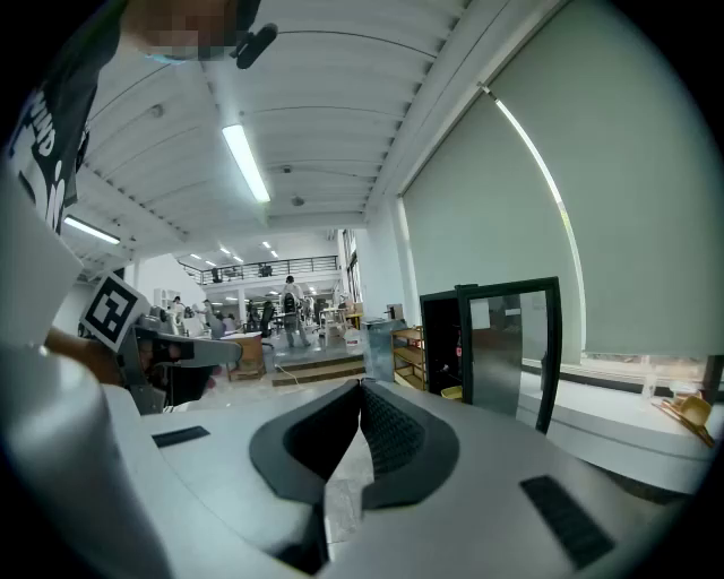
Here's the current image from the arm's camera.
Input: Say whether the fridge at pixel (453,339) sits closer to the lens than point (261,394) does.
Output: Yes
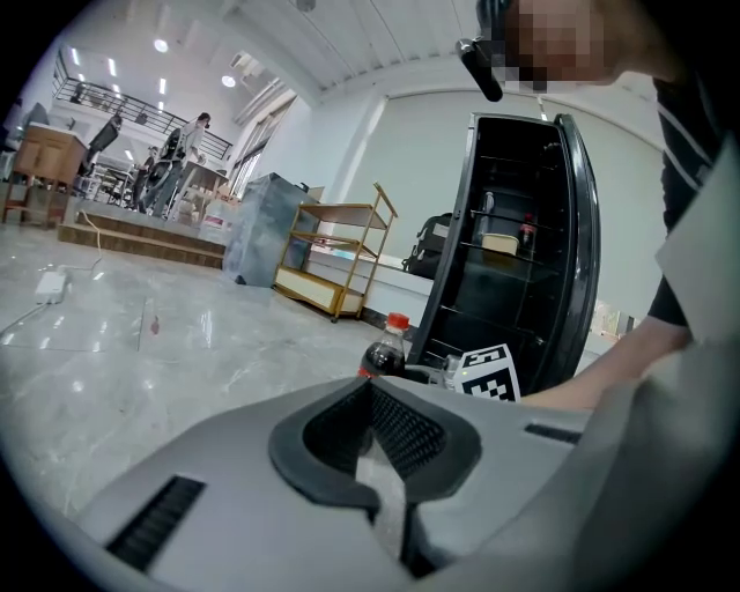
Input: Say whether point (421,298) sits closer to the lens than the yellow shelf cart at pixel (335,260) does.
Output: Yes
